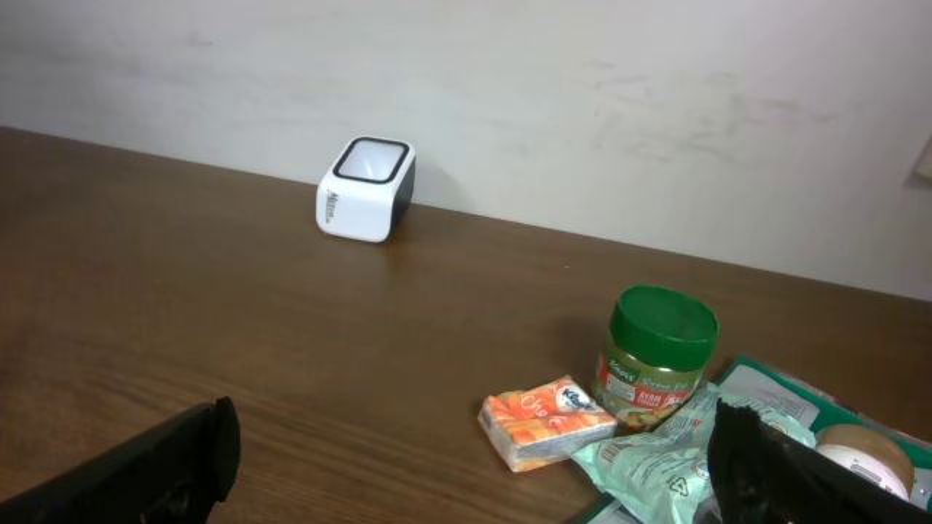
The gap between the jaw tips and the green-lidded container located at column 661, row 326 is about 9.3 in.
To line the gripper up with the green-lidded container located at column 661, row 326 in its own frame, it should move 4.9 in right and 3.5 in down.
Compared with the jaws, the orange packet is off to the right.
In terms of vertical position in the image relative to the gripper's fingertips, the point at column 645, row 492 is further down.
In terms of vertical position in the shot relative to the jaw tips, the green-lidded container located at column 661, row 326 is further up.
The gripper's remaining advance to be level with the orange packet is 6.2 in.
